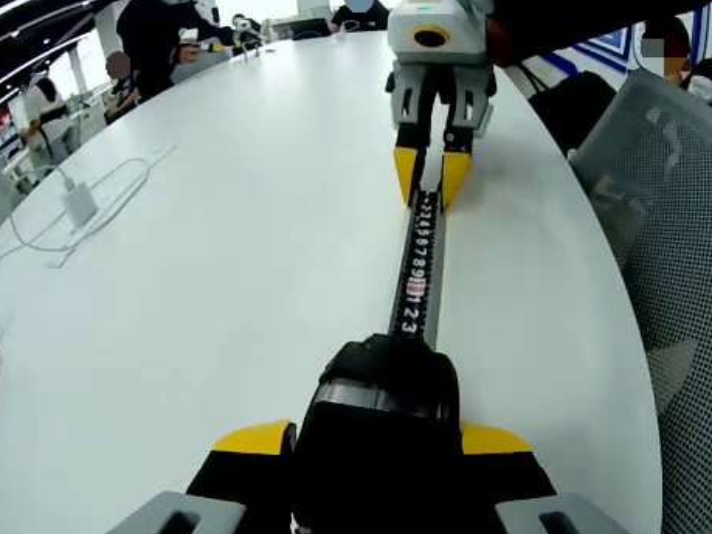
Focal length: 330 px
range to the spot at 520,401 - 153 mm
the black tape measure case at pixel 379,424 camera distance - 83 mm
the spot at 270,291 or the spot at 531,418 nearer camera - the spot at 531,418
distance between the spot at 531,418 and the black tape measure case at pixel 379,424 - 115 mm
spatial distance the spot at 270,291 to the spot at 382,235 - 96 mm
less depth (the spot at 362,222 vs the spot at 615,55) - the spot at 362,222
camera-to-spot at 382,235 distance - 257 mm
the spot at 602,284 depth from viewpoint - 198 mm
